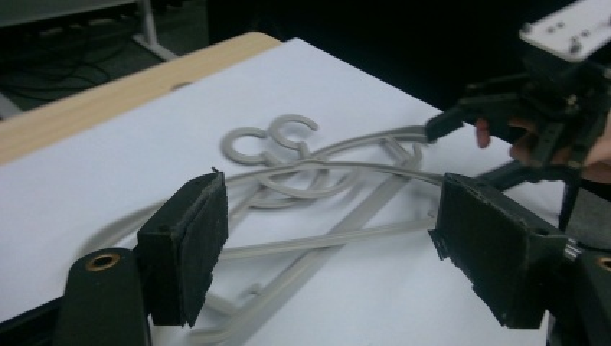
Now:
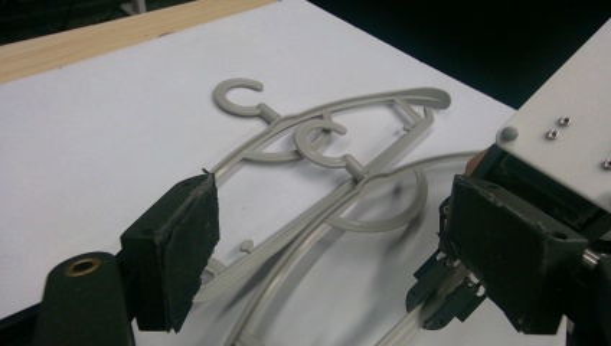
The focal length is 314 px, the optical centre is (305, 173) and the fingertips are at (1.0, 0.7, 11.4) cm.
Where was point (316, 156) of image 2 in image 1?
[316, 196]
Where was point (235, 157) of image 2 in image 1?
[243, 205]
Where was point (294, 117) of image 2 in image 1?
[295, 162]
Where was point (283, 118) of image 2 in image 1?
[284, 165]
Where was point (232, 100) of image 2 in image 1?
[238, 149]
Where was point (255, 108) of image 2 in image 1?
[260, 157]
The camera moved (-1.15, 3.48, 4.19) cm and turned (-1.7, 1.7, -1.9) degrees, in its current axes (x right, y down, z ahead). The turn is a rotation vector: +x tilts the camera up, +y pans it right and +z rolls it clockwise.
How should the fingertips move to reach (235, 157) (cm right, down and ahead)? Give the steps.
Match in image 1: (243, 205)
Lens distortion: small
Corrected for the turn = (243, 205) rotated by (1.7, -1.7, 1.9) degrees = (233, 194)
Parallax in y = 194 - 157 = 37 px
Pixels from centre = 194 - 173 = 21 px
Depth = (focal length * move down - pixels from centre * move ahead) / parallax = (314 * 3.48 - 21 * 4.19) / 37 = (1092.72 - 87.99) / 37 = 1004.73 / 37 = 27.2 cm
Right of the camera = (x - centre x) * depth / focal length = (235 - 305) * 27.2 / 314 = -6.1 cm
Down from the camera = (y - centre y) * depth / focal length = (157 - 173) * 27.2 / 314 = -1.4 cm
Offset = (right, down, depth) - fingertips = (-6.1, -1.4, 27.2) - (1.0, 0.7, 11.4) = (-7.1, -2.1, 15.8) cm
Between the fingers? no
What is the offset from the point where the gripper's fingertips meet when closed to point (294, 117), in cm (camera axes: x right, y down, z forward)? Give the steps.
Match in image 1: (295, 162)
Lens distortion: small
Corrected for the turn = (295, 162) rotated by (1.7, -1.7, 1.9) degrees = (286, 152)
Parallax in y = 152 - 117 = 35 px
Pixels from centre = 152 - 173 = -21 px
Depth = (focal length * move down - pixels from centre * move ahead) / parallax = (314 * 3.48 - (-21) * 4.19) / 35 = (1092.72 - (-87.99)) / 35 = 1180.71 / 35 = 33.7 cm
Right of the camera = (x - centre x) * depth / focal length = (294 - 305) * 33.7 / 314 = -1.2 cm
Down from the camera = (y - centre y) * depth / focal length = (117 - 173) * 33.7 / 314 = -6.0 cm
Offset = (right, down, depth) - fingertips = (-1.2, -6.0, 33.7) - (1.0, 0.7, 11.4) = (-2.2, -6.7, 22.3) cm
Between the fingers? no
